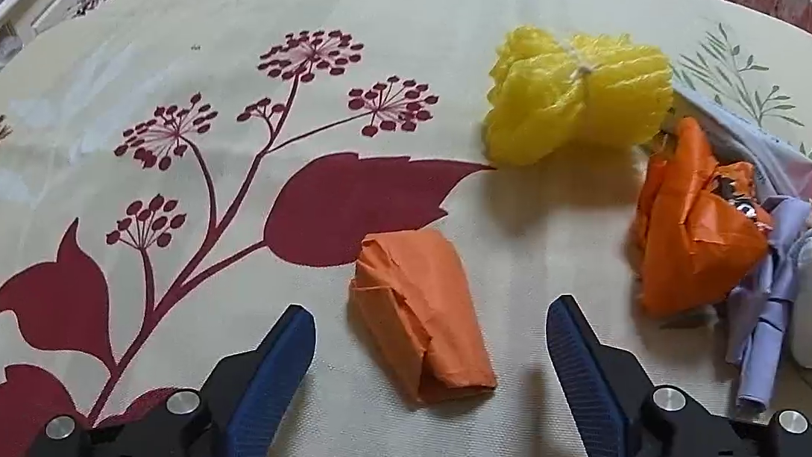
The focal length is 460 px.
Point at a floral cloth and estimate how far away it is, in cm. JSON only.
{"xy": [198, 52], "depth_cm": 23.7}
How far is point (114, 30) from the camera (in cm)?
26.9
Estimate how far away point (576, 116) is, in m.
0.14
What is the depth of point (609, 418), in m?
0.07
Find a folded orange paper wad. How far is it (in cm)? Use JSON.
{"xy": [423, 314], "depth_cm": 11.8}
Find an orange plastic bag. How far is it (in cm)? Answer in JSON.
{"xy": [691, 234], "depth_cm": 11.4}
